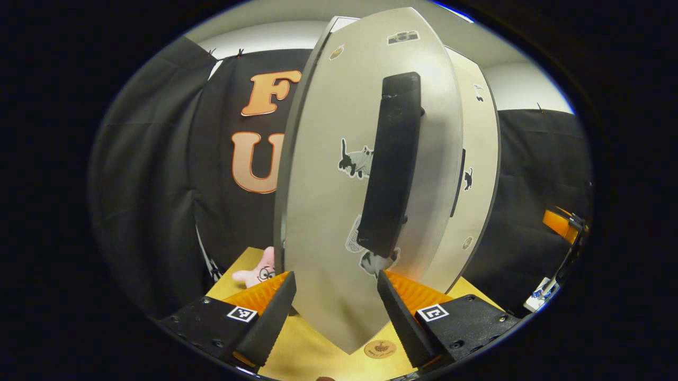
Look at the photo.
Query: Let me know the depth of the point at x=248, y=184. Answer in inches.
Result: Somewhere near 27.5 inches.
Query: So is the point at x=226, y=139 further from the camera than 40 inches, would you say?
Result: No
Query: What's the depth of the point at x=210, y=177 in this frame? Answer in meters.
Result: The camera is 0.665 meters from the point at x=210, y=177.
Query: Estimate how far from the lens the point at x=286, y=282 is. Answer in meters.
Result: The camera is 0.119 meters from the point at x=286, y=282.
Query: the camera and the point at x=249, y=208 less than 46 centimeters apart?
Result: No
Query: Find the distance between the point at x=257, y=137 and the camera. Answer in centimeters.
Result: Looks like 66.7 centimeters.
